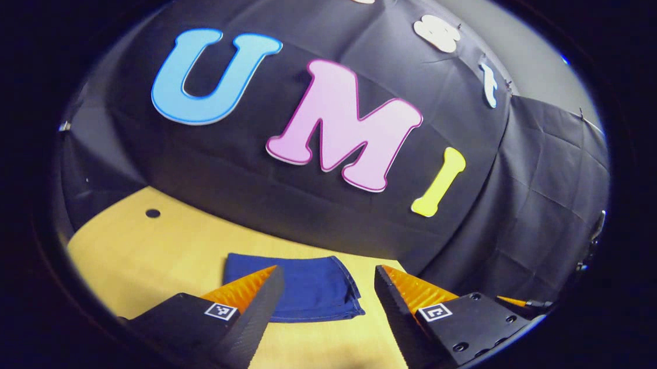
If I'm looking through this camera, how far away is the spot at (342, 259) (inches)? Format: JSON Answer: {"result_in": 26.3}
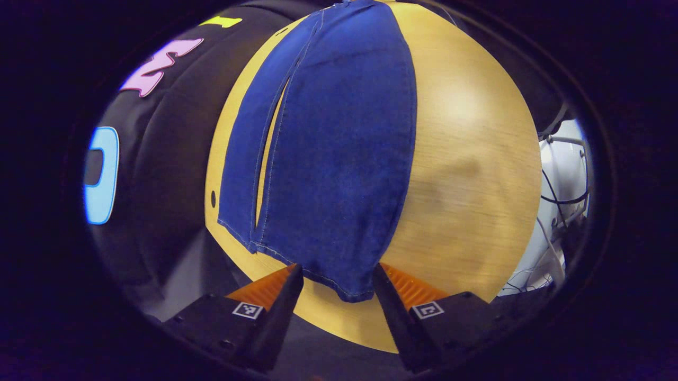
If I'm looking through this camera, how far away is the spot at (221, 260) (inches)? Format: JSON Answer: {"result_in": 16.7}
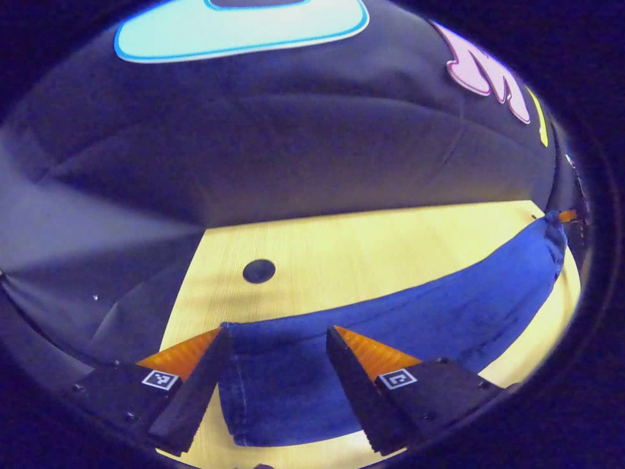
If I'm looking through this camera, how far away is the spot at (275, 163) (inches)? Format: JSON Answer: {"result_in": 10.8}
